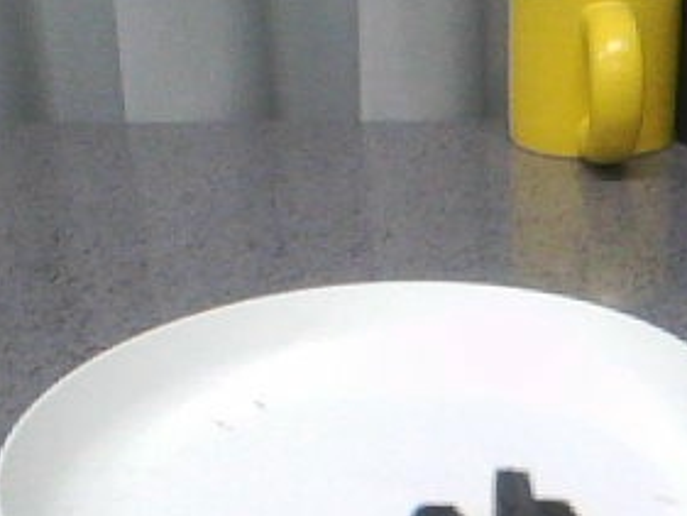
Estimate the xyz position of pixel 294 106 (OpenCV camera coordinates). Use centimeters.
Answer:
(-2.8, -9.0, 72.5)

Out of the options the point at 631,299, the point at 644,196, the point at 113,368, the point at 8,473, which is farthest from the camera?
the point at 644,196

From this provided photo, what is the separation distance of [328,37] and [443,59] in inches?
2.66

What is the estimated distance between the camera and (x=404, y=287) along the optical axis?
1.284 ft

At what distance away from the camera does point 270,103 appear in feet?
2.369

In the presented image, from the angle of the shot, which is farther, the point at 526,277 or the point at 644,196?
the point at 644,196

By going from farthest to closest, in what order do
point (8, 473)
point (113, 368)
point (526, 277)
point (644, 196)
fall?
1. point (644, 196)
2. point (526, 277)
3. point (113, 368)
4. point (8, 473)

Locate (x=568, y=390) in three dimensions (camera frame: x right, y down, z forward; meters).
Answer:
(0.066, 0.039, 0.349)

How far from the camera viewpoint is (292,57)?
70.8 centimetres

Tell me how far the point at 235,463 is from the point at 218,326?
6.0 cm

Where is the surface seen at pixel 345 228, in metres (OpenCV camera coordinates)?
(0.001, -0.012, 0.514)

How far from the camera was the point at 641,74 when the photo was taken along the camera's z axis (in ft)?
1.778

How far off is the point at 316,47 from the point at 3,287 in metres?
0.289

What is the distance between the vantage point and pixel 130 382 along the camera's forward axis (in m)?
0.350

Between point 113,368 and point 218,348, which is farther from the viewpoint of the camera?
point 218,348

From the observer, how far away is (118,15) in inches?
27.30

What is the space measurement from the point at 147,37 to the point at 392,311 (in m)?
0.358

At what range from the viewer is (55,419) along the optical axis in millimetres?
323

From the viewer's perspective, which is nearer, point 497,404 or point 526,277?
point 497,404

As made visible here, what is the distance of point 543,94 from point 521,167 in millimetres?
40

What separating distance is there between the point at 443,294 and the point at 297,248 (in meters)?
0.120

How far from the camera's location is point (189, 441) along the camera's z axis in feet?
1.115

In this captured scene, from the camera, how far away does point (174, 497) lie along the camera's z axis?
1.028 feet
